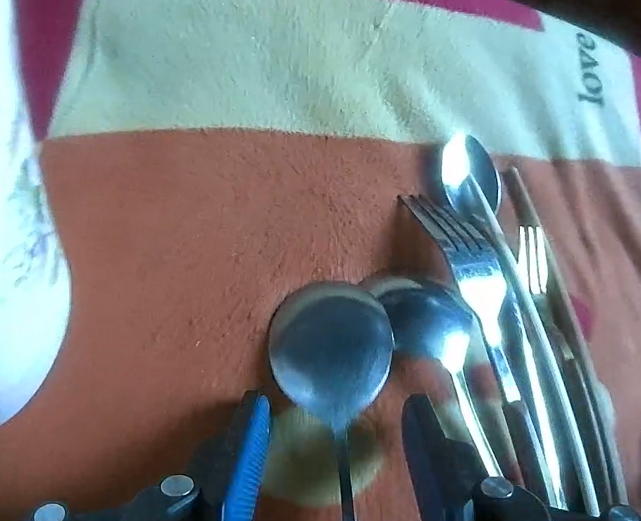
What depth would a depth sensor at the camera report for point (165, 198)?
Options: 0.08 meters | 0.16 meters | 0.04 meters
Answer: 0.16 meters
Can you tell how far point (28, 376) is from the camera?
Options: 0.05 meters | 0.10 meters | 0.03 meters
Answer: 0.10 meters
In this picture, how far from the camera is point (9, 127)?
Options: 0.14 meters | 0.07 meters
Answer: 0.07 meters
